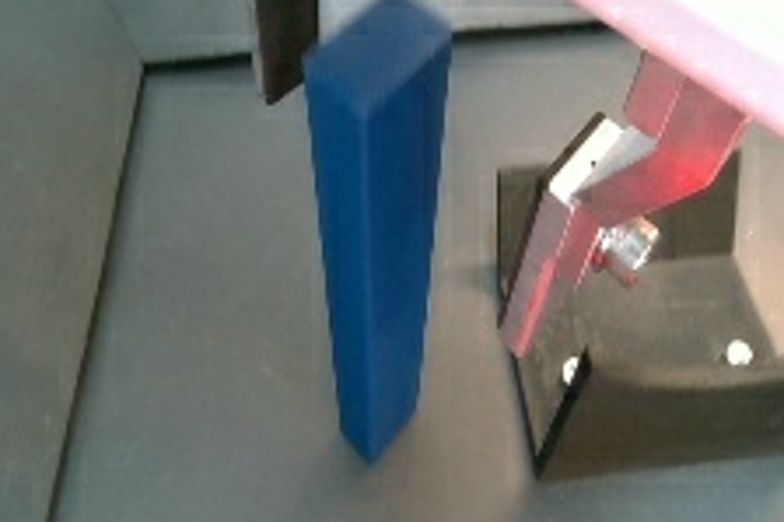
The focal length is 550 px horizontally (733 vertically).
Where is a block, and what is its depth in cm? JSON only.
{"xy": [376, 92], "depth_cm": 12.1}
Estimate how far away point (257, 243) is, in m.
0.298
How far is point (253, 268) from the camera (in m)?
0.291
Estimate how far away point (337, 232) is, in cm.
15.2
